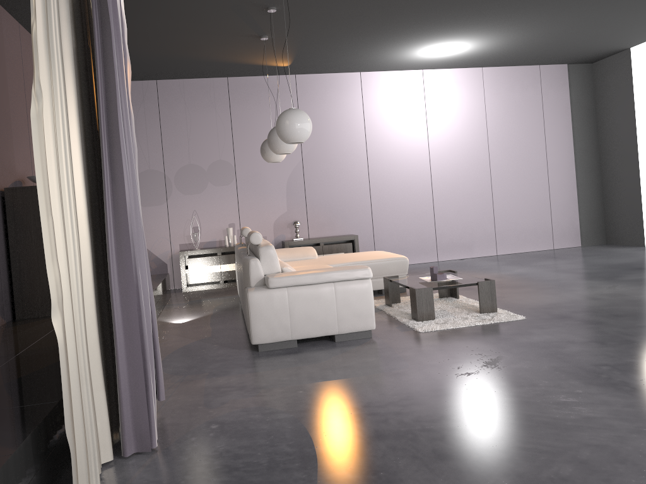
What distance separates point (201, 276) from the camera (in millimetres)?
7651

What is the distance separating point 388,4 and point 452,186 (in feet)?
12.4

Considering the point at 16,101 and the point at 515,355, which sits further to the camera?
the point at 16,101

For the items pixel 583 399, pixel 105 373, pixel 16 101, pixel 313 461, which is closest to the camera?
pixel 313 461

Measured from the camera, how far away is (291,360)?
374cm

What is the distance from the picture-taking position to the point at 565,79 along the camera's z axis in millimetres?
9125

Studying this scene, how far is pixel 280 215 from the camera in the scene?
27.1 ft

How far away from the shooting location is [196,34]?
6102 mm

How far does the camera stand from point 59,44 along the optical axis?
83.7 inches

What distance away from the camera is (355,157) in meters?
8.48

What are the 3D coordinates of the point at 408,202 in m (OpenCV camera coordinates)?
(1.32, -0.18, 8.63)

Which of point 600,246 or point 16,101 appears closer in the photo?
point 16,101

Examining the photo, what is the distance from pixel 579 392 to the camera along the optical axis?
273 cm

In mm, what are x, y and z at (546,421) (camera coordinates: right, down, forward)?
(973, 901, 2432)

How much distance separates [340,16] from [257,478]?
16.1ft

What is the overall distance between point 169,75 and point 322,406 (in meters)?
6.10

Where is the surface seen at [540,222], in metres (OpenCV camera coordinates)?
(3.52, 0.14, 9.04)

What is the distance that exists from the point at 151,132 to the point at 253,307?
4.77 m

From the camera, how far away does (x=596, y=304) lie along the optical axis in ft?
15.4

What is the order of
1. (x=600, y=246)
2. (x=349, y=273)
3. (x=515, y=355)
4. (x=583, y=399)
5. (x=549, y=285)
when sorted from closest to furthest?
1. (x=583, y=399)
2. (x=515, y=355)
3. (x=349, y=273)
4. (x=549, y=285)
5. (x=600, y=246)

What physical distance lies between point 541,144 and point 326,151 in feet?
11.7

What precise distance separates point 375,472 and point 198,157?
6532 mm

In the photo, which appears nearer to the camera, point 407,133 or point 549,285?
point 549,285
